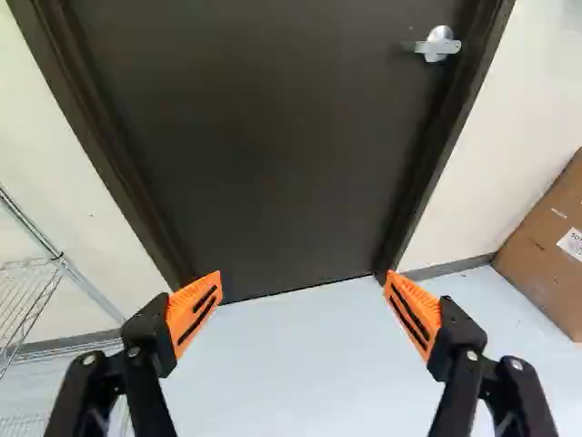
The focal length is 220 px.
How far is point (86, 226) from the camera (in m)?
0.636
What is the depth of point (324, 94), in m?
0.585
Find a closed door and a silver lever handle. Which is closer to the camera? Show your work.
Closed door: pixel (265, 147), depth ≈ 65.0 cm
Silver lever handle: pixel (438, 44), depth ≈ 50.4 cm
Depths: 50.4 < 65.0
Closer: silver lever handle
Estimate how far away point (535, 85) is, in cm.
63.0
